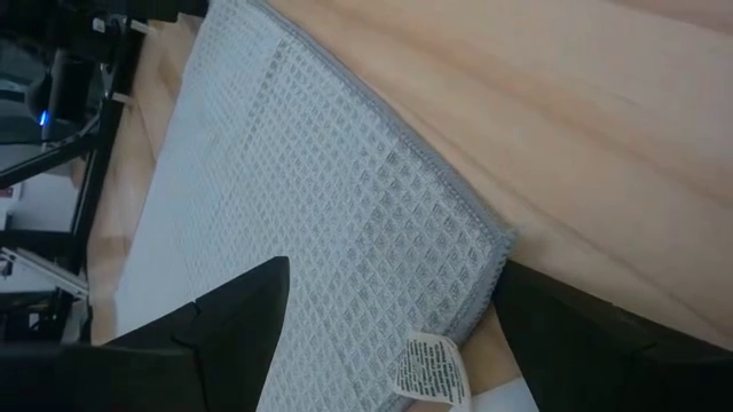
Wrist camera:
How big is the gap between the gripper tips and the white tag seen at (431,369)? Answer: 3.5cm
